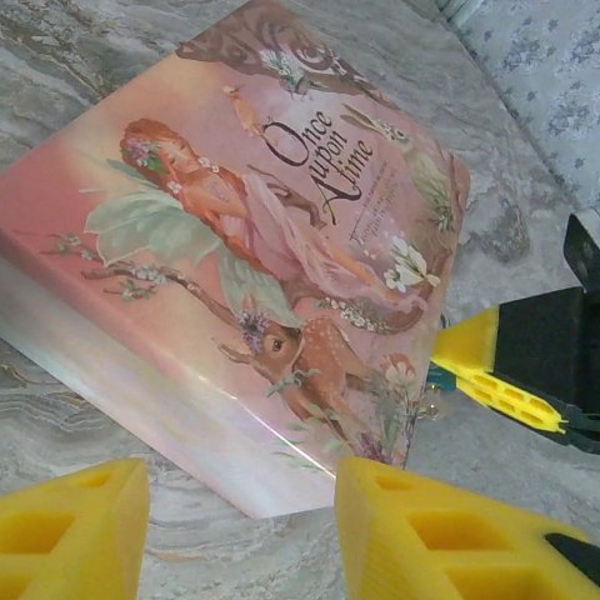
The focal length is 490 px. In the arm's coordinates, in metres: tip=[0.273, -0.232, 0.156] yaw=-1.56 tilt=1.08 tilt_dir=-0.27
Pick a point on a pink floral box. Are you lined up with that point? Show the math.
Pink floral box: at (221, 253)
Going straight down, the gripper lands at: (85, 549)
Gap right in the picture ≈ 0.018 m
Gap up in the picture ≈ 0.098 m
Picture right, in the arm's axes = (cos(yaw), sin(yaw)) = (cos(-1.56), sin(-1.56)) = (0.011, -1.000)
Picture up, in the arm's axes = (-sin(yaw), cos(yaw)) = (1.000, 0.011)
Move = gap right × picture right + gap up × picture up = 0.018 × (0.011, -1.000) + 0.098 × (1.000, 0.011) = (0.098, -0.017) m
New position = tip + move = (0.273, -0.232) + (0.098, -0.017) = (0.371, -0.249) m
Length of the move = √(0.098² + (-0.017)²) = 0.099 m
Lined up (within 0.02 m)? 0.099 ≥ 0.02, so no
